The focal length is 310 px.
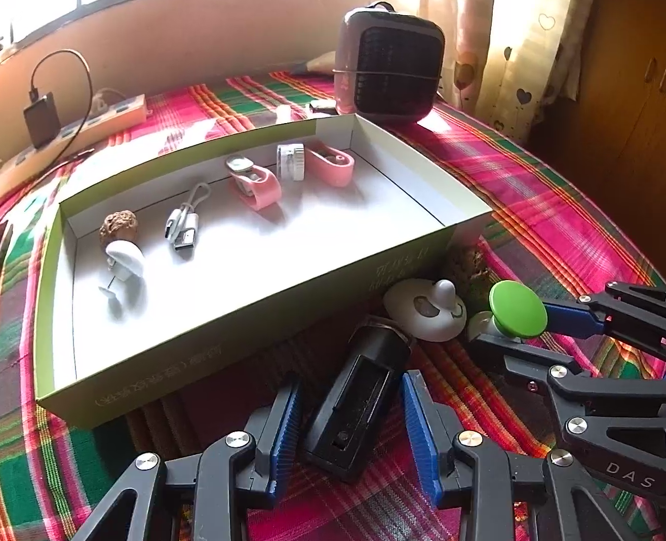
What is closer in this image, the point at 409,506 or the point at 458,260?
the point at 409,506

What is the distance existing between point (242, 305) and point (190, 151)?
14.4 centimetres

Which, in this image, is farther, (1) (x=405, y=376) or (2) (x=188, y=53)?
(2) (x=188, y=53)

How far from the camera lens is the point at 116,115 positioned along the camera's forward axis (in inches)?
11.18

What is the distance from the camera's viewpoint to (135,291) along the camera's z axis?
146 millimetres

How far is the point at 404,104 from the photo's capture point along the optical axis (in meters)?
0.30

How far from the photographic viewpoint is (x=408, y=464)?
0.345ft

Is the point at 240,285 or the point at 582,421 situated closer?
the point at 582,421

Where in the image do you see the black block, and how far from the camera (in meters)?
(355,401), 0.103 meters

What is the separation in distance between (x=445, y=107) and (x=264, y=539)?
53.7cm

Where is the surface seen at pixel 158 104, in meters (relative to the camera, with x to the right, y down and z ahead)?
(-0.263, -0.255, 0.368)

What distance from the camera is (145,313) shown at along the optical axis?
0.456ft

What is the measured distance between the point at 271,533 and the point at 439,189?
0.21m

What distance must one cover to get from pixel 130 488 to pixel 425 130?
386 millimetres

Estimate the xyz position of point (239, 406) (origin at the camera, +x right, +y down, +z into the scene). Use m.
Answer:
(-0.040, 0.055, 0.117)

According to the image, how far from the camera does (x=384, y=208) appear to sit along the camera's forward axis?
20.9 cm

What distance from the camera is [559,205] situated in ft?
0.87

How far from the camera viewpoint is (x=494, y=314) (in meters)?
0.12
